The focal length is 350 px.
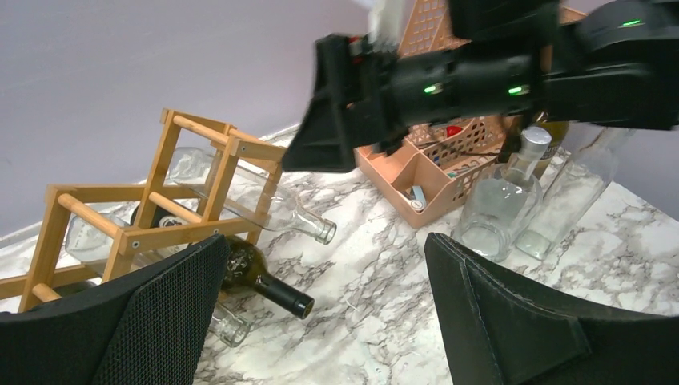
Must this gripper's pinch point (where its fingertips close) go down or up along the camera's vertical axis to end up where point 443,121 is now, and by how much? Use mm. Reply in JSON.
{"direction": "up", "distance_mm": 79}

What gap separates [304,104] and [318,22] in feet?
0.582

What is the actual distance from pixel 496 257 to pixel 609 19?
0.378 meters

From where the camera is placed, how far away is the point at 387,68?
276 mm

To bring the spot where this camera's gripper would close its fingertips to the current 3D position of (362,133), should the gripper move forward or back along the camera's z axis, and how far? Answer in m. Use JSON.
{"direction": "forward", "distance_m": 0.132}

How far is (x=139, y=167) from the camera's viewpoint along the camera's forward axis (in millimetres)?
670

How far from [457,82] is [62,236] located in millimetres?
420

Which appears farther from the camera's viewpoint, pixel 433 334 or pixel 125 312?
pixel 433 334

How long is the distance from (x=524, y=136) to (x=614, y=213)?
14.36 inches

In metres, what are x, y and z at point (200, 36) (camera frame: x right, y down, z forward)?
(-0.236, -0.266, 0.573)

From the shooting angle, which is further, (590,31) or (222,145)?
(222,145)

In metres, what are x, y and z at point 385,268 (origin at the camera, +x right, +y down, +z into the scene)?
(0.069, 0.114, 0.554)

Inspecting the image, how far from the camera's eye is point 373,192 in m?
0.659

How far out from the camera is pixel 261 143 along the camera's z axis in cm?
42.7

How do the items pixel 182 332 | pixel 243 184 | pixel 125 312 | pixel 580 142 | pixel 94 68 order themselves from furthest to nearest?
pixel 580 142 > pixel 94 68 > pixel 243 184 > pixel 182 332 > pixel 125 312

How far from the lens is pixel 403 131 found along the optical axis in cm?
31.2

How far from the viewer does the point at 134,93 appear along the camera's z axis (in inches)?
22.65

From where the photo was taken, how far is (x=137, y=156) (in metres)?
0.652

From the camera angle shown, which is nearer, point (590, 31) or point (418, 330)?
point (590, 31)

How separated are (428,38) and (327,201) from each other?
0.420m

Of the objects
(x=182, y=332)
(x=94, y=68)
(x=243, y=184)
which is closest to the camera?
(x=182, y=332)

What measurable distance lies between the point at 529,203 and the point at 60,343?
1.633 ft

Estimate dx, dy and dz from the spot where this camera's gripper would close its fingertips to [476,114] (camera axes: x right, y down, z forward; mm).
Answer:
(110, -82, 115)

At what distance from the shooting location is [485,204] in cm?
47.9

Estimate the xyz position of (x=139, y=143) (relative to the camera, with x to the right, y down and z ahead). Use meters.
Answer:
(-0.375, -0.099, 0.637)

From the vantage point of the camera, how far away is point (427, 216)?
592 millimetres

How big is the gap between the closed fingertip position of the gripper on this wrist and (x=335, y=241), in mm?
444
